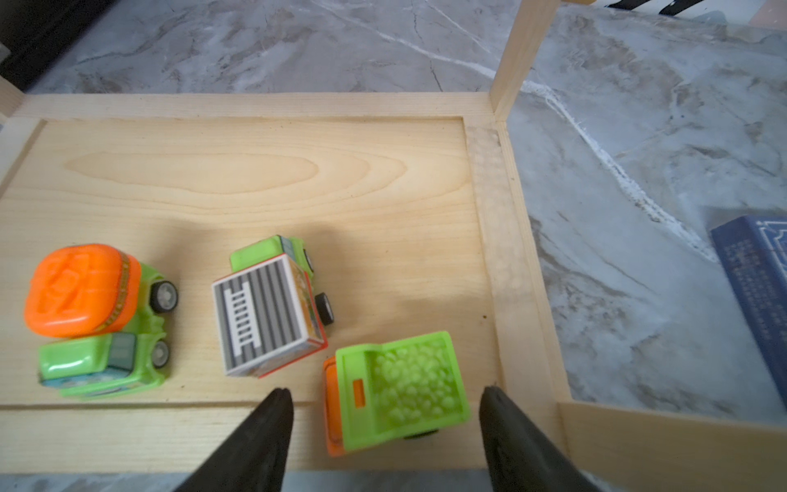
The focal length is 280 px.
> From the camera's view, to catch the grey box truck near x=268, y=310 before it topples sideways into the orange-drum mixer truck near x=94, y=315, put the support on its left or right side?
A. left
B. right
A.
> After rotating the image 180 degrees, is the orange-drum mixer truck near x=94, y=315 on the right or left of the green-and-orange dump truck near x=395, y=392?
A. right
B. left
A.
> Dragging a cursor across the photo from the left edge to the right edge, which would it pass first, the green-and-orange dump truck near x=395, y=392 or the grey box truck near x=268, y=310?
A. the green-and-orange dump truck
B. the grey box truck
B.
